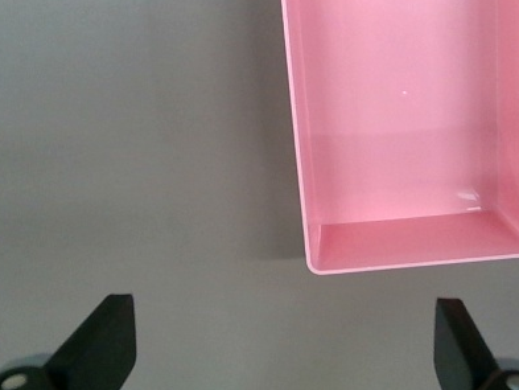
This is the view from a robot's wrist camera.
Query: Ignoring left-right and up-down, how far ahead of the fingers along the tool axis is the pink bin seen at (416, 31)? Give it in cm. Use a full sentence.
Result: Depth-wise, along the approach, the pink bin seen at (416, 31) lies in front of the fingers by 41.6 cm.
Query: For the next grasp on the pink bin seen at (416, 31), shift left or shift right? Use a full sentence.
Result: With respect to the fingers, the pink bin seen at (416, 31) is located on the right.
